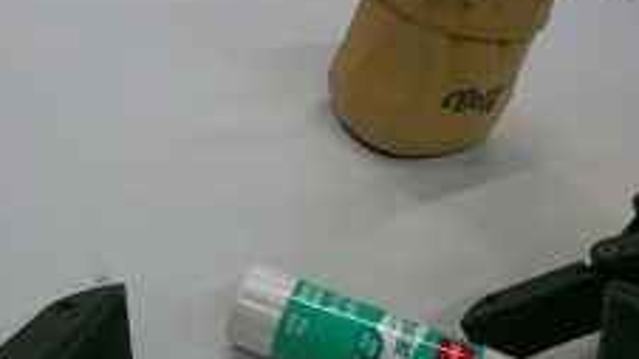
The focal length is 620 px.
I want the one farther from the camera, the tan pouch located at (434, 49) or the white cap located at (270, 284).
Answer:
tan pouch
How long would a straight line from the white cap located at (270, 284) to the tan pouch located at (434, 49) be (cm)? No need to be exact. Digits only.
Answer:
13
